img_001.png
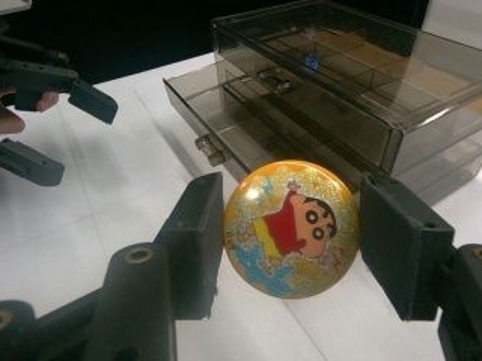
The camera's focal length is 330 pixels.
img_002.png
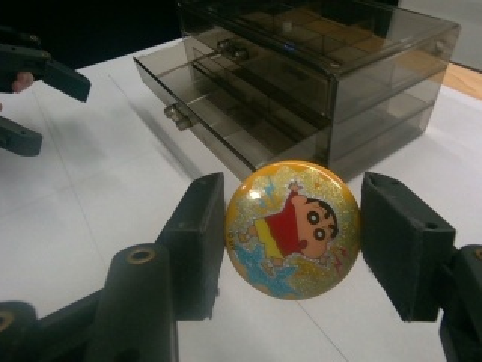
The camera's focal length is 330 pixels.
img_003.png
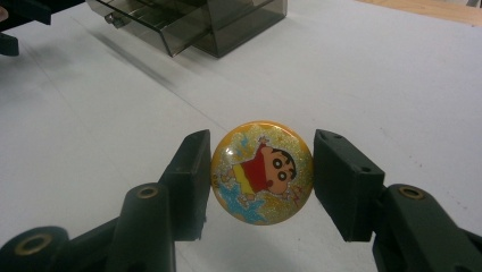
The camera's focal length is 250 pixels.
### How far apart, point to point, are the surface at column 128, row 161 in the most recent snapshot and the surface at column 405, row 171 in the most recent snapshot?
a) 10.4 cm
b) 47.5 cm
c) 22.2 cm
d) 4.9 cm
c

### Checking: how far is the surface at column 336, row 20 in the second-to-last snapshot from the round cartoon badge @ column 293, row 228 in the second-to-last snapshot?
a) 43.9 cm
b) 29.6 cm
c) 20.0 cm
b

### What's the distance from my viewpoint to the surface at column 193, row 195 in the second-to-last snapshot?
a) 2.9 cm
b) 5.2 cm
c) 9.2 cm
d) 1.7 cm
c

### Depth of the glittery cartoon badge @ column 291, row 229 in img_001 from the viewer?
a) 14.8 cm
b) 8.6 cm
b

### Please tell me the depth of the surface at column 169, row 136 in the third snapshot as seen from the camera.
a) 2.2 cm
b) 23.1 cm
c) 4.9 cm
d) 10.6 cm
b

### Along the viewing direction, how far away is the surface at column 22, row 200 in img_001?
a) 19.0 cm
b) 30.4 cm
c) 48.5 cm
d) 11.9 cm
b

